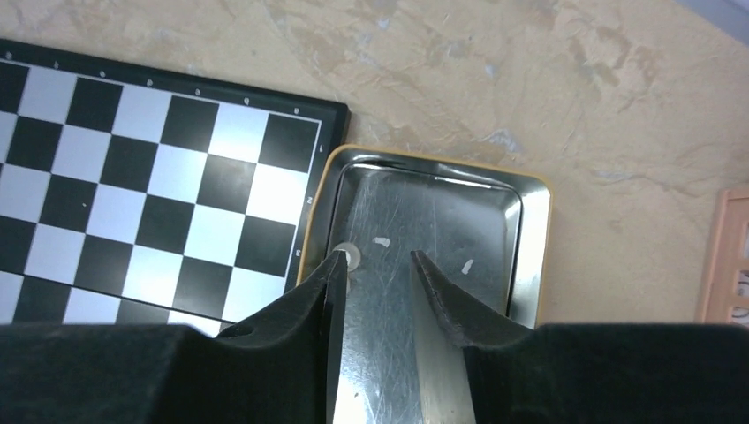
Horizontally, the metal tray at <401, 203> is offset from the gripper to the right.
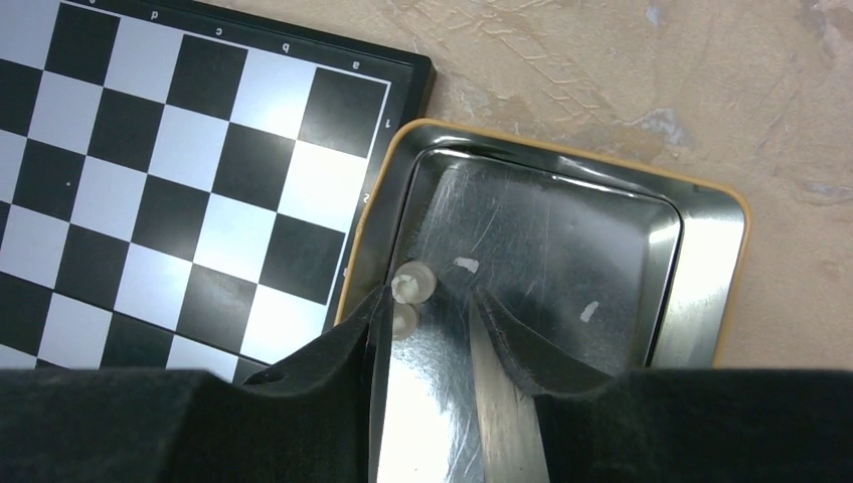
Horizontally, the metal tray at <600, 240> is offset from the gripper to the right.
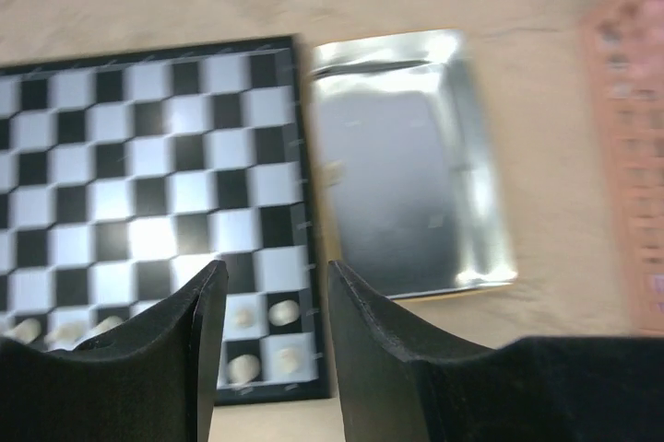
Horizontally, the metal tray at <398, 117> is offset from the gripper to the right.
